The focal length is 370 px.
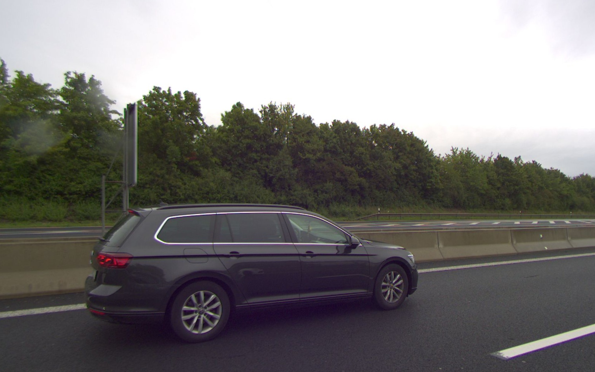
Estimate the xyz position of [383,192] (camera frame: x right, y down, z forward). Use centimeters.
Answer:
(1138, 87, 4959)

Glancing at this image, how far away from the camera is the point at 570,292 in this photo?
6353 millimetres

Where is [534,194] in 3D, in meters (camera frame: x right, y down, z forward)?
(50.77, 1.73, 79.43)

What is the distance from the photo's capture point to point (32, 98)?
29.2 m

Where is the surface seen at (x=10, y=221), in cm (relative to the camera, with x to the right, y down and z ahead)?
(-1920, 232, 2513)

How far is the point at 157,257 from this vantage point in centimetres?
379

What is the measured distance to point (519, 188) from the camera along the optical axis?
75297mm

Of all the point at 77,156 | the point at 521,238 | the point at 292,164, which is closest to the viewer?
the point at 521,238

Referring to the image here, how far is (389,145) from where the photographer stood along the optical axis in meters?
53.6

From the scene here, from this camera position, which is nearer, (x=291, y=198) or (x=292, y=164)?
(x=291, y=198)

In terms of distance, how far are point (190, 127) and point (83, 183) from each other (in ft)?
36.6

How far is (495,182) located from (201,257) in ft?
245

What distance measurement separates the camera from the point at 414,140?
56.5 metres

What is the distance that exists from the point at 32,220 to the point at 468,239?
2793 centimetres

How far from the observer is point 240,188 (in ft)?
122

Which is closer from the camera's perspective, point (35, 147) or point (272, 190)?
point (35, 147)

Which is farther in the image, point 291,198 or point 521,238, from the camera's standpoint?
point 291,198

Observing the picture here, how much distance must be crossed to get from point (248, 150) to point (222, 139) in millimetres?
3013

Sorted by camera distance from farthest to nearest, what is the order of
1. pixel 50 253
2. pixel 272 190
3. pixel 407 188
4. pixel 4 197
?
pixel 407 188 > pixel 272 190 > pixel 4 197 > pixel 50 253

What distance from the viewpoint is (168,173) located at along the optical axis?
34.1 m

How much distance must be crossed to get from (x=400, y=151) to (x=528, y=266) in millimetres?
44357

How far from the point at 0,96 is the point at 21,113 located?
125 inches

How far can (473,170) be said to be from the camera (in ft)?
203
